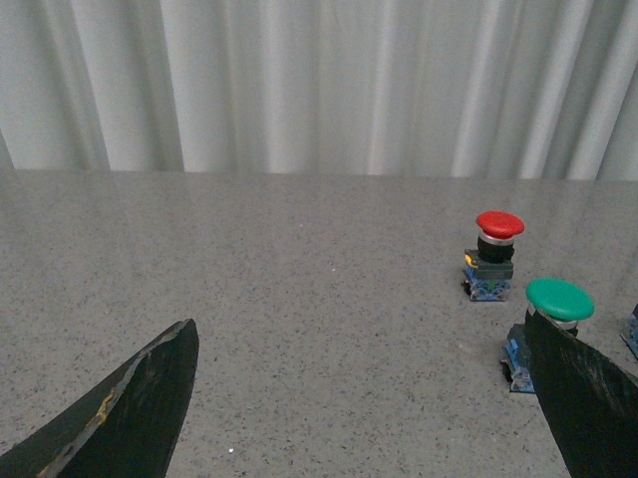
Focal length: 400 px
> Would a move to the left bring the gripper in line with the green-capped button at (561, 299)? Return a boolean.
False
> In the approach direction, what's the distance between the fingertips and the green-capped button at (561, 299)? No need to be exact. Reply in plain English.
To be level with the green-capped button at (561, 299), the gripper must still advance 118 mm.
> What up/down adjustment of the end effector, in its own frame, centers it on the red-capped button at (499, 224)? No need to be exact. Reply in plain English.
For the arm to point straight at the red-capped button at (499, 224), its up/down shift in the gripper's own frame is 84 mm down.
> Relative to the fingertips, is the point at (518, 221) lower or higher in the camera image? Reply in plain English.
The point at (518, 221) is higher in the camera image.
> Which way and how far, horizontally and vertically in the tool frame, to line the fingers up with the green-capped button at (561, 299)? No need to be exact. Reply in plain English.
To center the green-capped button at (561, 299) on the tool axis, the gripper moves 142 mm right and 86 mm down.
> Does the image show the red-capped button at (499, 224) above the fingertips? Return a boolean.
True.
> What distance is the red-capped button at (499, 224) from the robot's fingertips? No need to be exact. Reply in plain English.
The Euclidean distance from the gripper fingertips to the red-capped button at (499, 224) is 272 mm.
